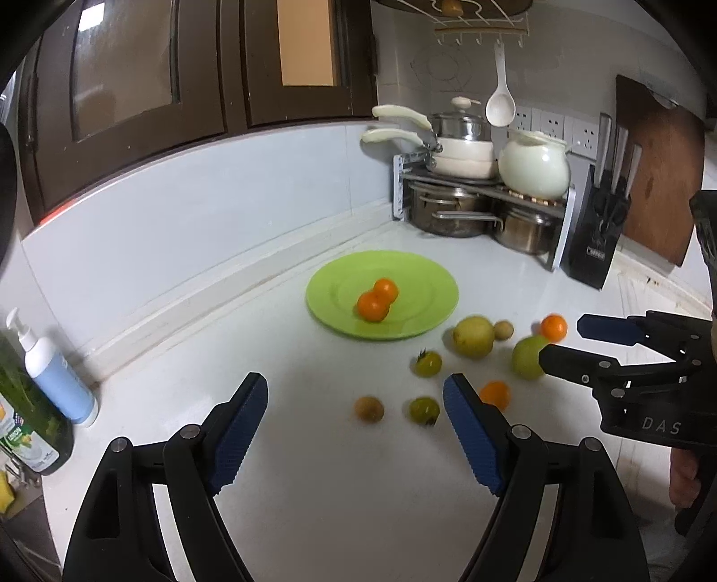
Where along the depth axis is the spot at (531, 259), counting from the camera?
19.5 inches.
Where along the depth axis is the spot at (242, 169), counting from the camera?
14.4 inches.
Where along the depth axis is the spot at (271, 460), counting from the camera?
8.5 inches.
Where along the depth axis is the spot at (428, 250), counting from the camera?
20.9 inches.
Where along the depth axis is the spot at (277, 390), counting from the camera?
11.2 inches.
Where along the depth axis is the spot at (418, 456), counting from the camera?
8.5 inches.
